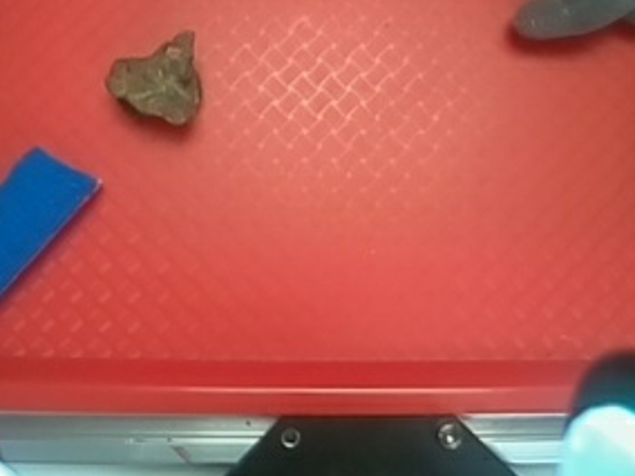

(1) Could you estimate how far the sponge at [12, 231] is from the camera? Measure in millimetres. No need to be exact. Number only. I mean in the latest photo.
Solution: 280
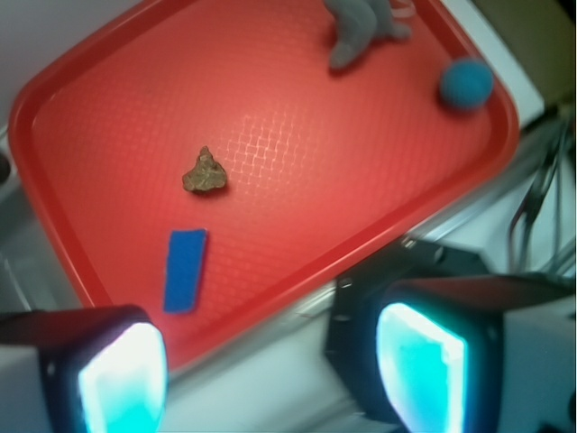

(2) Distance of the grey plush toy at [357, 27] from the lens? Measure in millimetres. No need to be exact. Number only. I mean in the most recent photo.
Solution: 228
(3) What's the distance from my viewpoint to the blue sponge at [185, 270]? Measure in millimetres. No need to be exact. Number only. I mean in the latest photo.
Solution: 252
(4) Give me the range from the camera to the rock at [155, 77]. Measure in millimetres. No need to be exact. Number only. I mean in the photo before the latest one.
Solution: 268
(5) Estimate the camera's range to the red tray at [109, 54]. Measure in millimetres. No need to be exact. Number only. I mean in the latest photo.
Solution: 276
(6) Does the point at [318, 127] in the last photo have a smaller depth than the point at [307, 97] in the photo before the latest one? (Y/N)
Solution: Y
